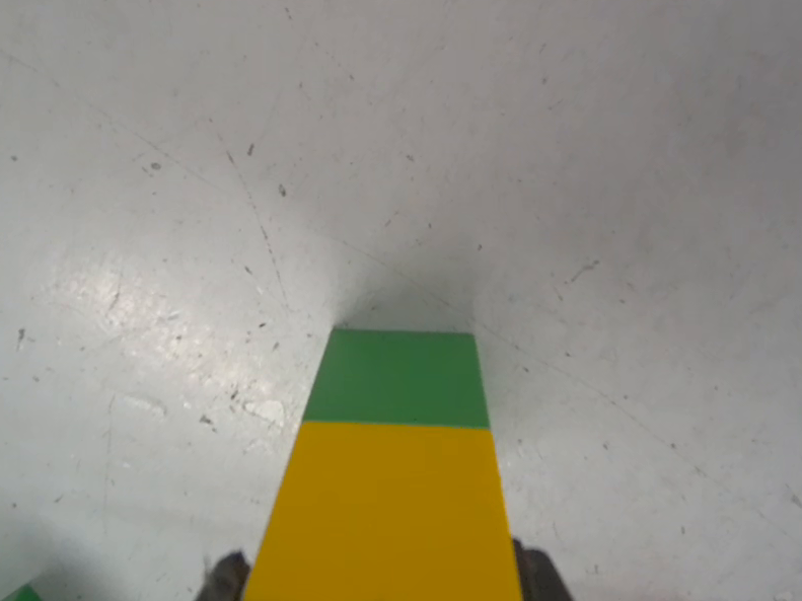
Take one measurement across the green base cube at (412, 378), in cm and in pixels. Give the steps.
Physical span ≈ 3.0 cm
Endpoints: (317, 375), (482, 381)
Apparent span = √((482 - 317)² + (381 - 375)²) = 165 px
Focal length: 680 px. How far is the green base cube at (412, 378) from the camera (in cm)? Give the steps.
Depth = focal length × physical span / apparent span = 680 × 3.0 / 165 = 12.4 cm
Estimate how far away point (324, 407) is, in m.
0.113
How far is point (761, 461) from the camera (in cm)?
14.4
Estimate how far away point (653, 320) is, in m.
0.140
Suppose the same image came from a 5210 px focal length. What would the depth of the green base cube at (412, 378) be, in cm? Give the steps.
Depth = focal length × physical span / apparent span = 5210 × 3.0 / 165 = 94.7 cm
